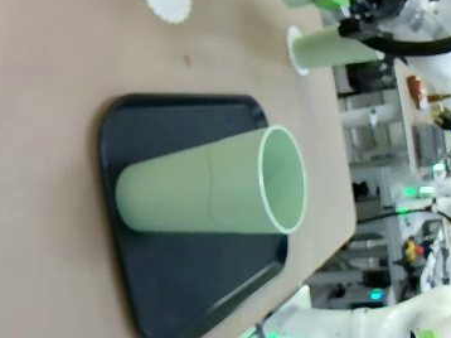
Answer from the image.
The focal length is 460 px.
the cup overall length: 17.4 centimetres
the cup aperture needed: 7.3 centimetres
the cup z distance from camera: 35.1 centimetres
